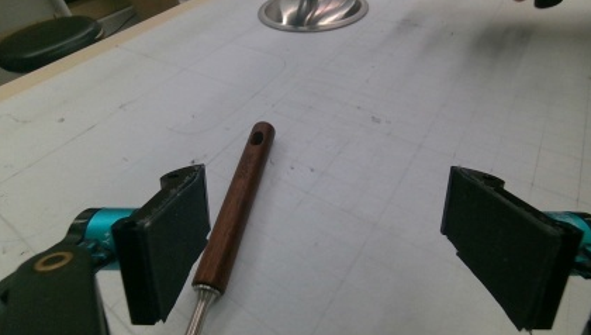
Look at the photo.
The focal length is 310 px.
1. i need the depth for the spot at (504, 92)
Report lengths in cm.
26.2 centimetres.
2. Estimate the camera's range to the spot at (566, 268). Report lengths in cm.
6.1 centimetres.
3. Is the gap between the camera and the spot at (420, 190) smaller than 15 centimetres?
No.
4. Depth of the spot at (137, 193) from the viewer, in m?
0.213 metres.
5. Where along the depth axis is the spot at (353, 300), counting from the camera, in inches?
6.1 inches.
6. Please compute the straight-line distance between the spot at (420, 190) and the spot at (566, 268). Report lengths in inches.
5.5 inches.
